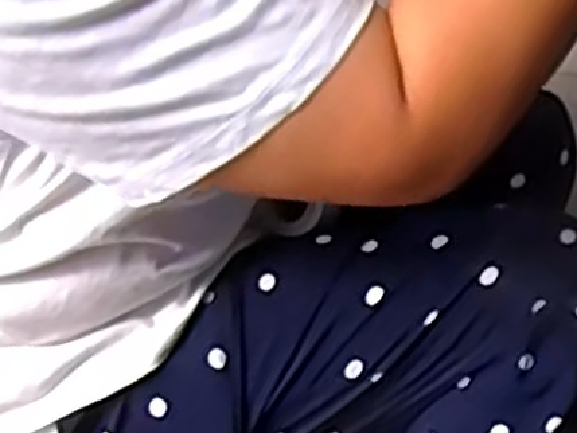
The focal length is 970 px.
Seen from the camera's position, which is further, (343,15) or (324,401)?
(324,401)

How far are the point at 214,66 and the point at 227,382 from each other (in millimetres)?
249

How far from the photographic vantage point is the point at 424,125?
46.9 cm

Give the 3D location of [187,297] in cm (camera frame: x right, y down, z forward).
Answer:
(-6.7, 5.4, 63.7)

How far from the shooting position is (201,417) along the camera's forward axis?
0.624 meters

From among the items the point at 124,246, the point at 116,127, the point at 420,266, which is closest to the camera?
the point at 116,127

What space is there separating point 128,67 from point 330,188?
0.118 m

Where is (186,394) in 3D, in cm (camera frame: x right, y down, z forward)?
(-6.7, 11.6, 62.2)

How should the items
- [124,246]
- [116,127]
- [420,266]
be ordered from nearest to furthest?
[116,127] < [124,246] < [420,266]

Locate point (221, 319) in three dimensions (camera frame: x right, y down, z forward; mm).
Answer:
(-44, 68, 631)

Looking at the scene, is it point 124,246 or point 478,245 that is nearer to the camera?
point 124,246

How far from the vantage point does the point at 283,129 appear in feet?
1.508

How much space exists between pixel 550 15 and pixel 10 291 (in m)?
0.336

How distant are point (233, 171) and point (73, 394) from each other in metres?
0.228

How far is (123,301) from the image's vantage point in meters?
0.599

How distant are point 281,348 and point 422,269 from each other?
107 millimetres

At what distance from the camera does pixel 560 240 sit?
2.123ft

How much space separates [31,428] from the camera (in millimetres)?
620

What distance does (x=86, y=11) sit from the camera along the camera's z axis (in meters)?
0.417

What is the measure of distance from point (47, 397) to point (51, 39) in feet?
0.910

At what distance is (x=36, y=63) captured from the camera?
425 mm

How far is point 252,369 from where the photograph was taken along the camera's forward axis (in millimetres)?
624
